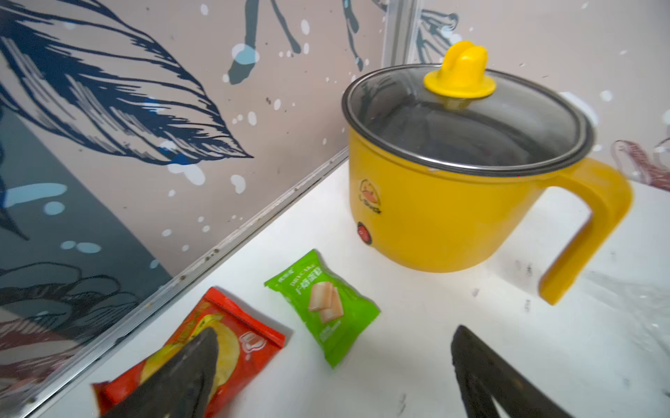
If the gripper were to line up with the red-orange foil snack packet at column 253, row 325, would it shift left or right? Left
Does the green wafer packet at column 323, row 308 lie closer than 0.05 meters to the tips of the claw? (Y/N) N
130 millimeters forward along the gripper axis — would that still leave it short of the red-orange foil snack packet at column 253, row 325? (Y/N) N
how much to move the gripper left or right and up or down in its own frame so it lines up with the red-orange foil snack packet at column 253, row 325 0.063 meters to the left, 0.075 meters down
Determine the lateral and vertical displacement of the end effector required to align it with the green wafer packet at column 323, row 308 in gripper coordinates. 0.008 meters to the left, 0.064 meters down
